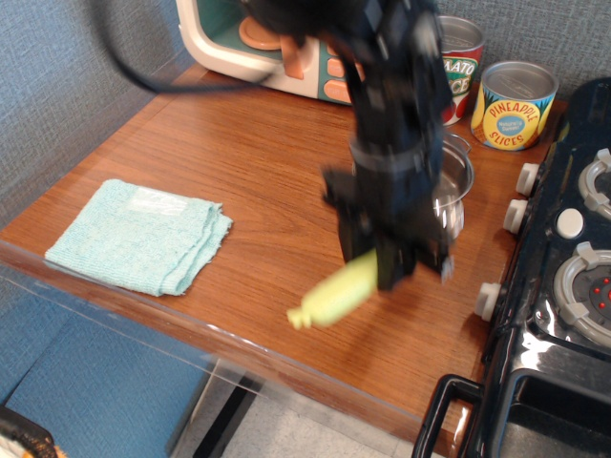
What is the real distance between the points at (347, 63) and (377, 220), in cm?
9.6
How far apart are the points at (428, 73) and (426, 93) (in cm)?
1.1
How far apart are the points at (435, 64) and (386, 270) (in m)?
0.135
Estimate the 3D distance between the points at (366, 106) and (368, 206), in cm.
6.9
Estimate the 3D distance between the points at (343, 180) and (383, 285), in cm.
7.2
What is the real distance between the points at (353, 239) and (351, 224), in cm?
1.1
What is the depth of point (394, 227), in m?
0.334
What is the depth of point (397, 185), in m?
0.319
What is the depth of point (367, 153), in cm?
31.1
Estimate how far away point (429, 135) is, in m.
0.301
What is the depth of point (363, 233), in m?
0.373
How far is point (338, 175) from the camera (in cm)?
37.0
